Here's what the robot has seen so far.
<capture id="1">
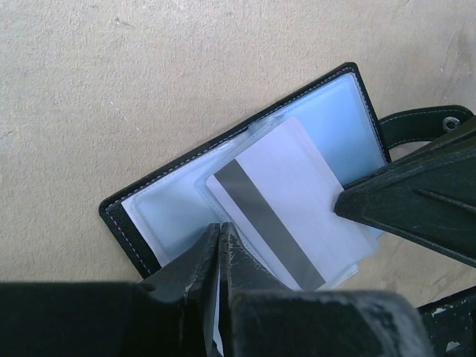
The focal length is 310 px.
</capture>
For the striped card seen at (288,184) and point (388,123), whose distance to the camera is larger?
point (388,123)
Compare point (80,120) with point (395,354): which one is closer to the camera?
point (395,354)
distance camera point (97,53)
125mm
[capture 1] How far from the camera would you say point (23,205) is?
121mm
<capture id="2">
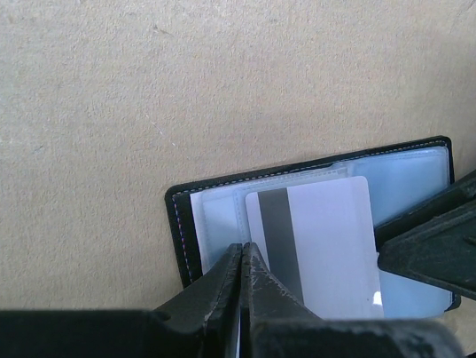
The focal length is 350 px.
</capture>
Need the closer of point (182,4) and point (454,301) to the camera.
point (182,4)
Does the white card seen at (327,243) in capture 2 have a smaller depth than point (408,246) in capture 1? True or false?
true
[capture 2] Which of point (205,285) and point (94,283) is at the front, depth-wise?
point (205,285)
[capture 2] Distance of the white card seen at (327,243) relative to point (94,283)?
102mm
